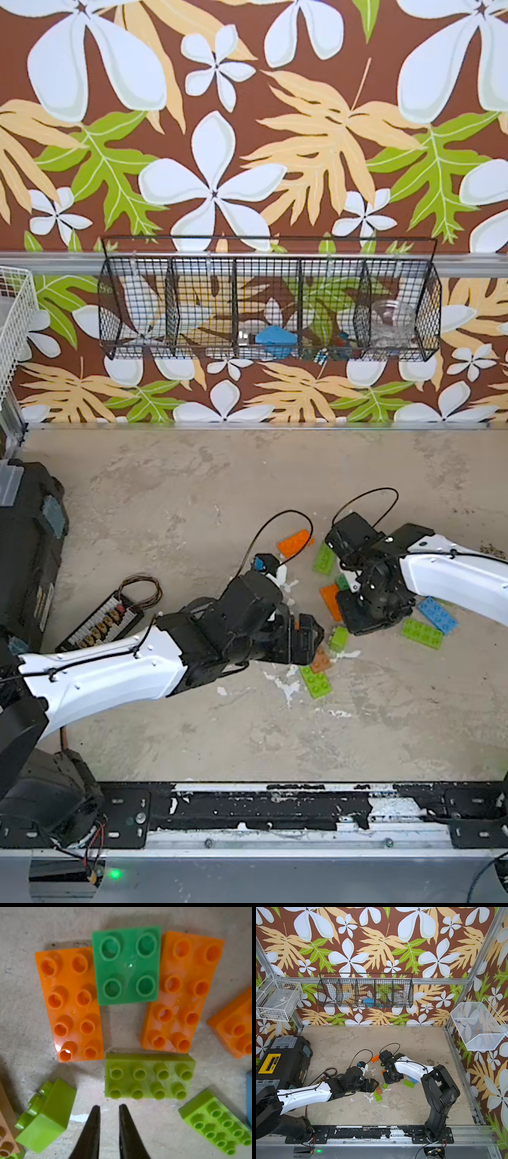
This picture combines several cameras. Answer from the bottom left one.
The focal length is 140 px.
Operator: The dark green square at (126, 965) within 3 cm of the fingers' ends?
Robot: no
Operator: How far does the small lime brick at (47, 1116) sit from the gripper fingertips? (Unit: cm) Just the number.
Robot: 3.9
